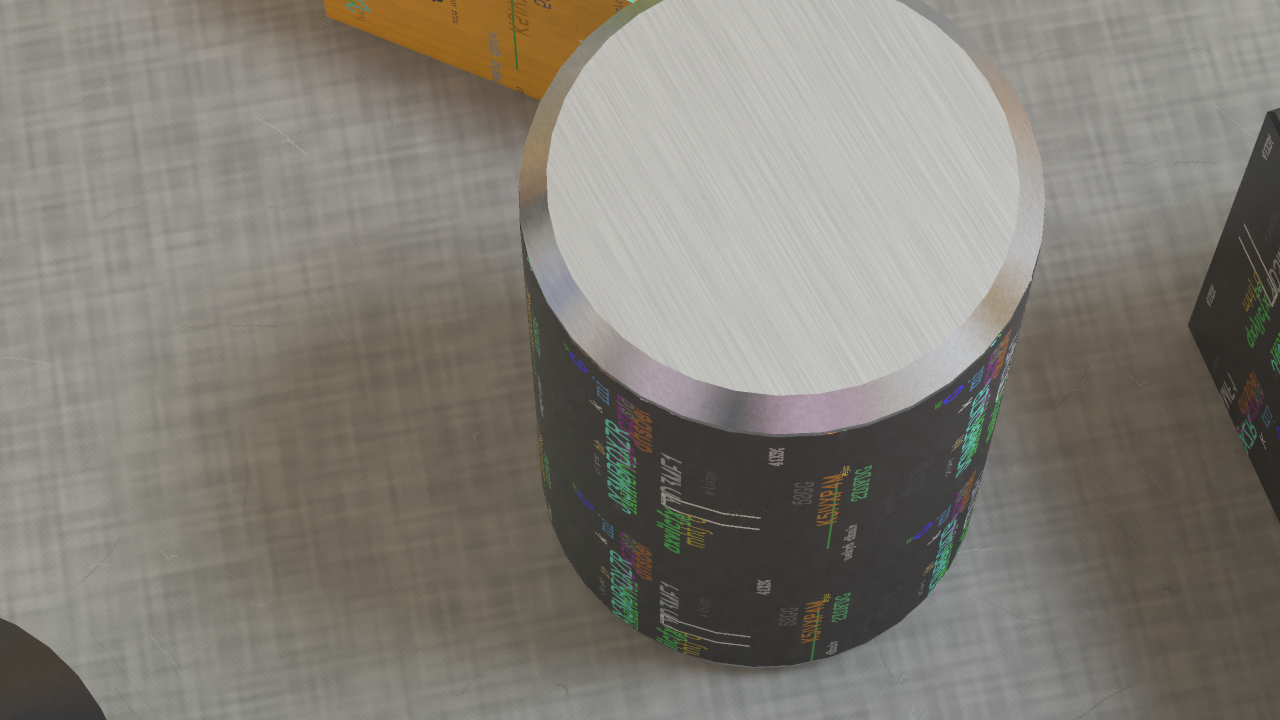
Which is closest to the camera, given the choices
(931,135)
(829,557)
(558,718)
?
(931,135)

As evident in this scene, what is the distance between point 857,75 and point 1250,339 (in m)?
0.108

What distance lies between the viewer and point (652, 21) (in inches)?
17.95

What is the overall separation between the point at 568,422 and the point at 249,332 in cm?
10.3

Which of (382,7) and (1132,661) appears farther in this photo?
(382,7)

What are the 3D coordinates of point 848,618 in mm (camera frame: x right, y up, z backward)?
(33, -41, -513)

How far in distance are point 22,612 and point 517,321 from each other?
0.322 feet

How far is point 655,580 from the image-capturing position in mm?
502

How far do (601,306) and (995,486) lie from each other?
12.9 cm

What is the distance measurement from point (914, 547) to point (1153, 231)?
0.320 ft

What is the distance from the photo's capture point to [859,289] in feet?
1.440

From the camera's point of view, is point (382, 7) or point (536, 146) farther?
point (382, 7)

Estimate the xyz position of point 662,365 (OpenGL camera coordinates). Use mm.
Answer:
(3, -1, -435)

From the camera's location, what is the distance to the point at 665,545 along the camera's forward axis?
0.486 m

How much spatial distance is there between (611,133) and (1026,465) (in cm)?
13.0

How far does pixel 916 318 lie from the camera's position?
437 millimetres

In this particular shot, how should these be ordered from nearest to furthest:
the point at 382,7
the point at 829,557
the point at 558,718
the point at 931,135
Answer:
the point at 931,135 → the point at 829,557 → the point at 558,718 → the point at 382,7

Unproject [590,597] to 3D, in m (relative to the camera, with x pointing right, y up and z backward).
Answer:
(-0.008, -0.040, -0.538)

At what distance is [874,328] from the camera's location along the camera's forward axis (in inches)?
17.19

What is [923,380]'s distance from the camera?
1.431 ft

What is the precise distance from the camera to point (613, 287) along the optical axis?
0.439 metres

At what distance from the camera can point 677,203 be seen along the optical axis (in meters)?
0.444

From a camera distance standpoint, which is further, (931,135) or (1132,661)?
(1132,661)
